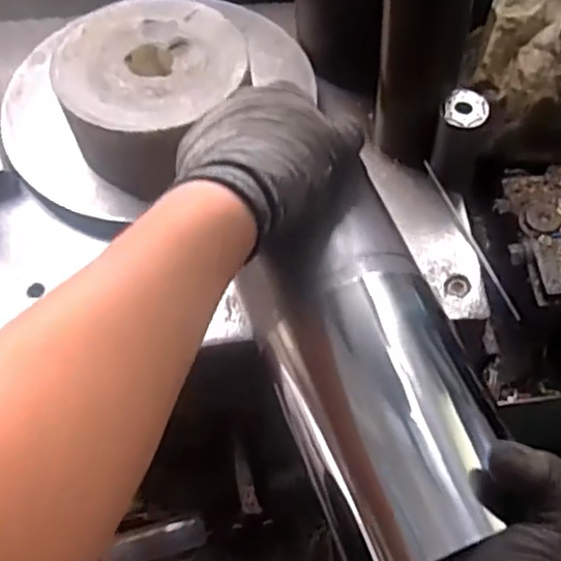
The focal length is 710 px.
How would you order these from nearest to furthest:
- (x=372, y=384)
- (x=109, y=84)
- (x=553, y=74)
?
(x=372, y=384) < (x=109, y=84) < (x=553, y=74)

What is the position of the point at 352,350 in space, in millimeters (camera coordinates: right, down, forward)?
(44, 42, 415)

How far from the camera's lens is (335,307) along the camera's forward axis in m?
0.426

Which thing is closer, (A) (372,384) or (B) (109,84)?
(A) (372,384)

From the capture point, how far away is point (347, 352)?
0.415 meters

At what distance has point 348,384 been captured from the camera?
409 mm

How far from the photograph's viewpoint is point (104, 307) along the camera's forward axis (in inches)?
12.46

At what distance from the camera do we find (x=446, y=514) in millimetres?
366

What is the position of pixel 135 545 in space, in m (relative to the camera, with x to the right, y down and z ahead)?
(-0.171, 0.321, 0.860)

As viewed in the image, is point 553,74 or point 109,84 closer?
point 109,84

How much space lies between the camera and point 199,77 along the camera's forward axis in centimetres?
55.8

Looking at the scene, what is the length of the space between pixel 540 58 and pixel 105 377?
0.583m

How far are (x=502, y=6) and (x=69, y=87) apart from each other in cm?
44.5

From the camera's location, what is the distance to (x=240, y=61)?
56.6 centimetres

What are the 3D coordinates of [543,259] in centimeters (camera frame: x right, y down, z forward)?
(24.8, -1.9, 64.7)

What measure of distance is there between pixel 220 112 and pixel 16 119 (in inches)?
10.62

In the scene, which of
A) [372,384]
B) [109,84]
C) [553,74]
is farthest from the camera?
[553,74]

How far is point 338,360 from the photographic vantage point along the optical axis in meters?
0.415

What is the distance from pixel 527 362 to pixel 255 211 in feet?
1.396

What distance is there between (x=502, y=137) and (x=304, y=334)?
1.371 feet

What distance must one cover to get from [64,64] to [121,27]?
5.8 centimetres

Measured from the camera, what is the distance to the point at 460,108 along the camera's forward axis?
0.550 meters
